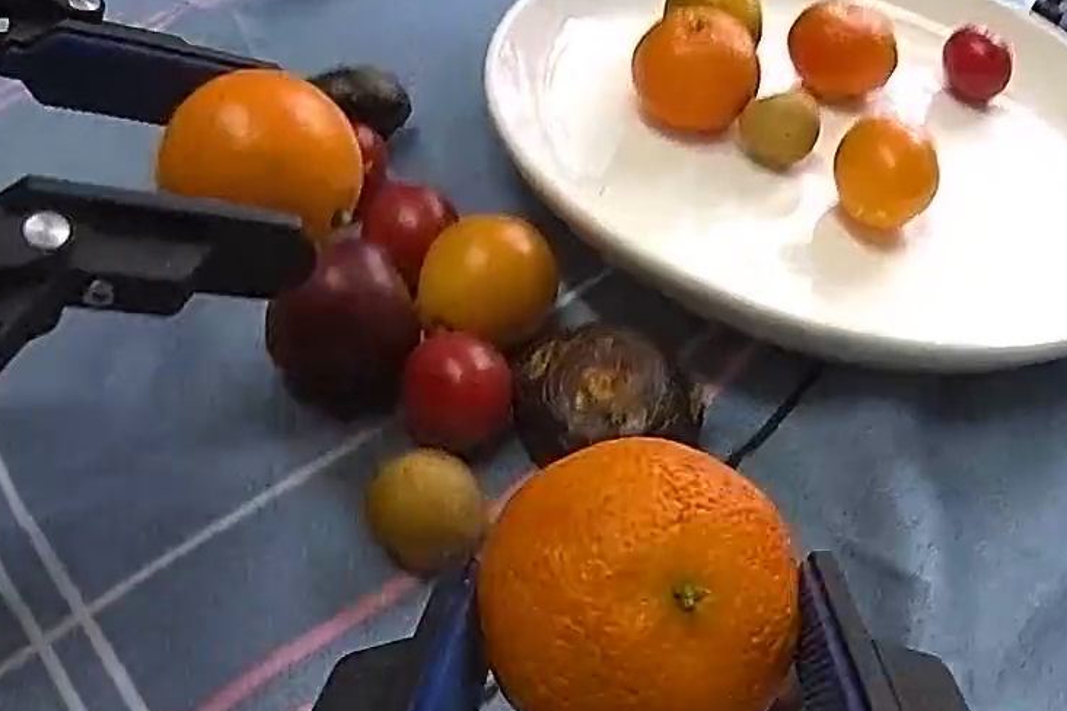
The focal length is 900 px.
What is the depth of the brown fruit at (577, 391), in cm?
21.5
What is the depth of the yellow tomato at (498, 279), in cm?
23.5
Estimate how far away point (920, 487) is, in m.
0.211
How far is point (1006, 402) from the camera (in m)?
0.245
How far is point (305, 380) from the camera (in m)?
0.217
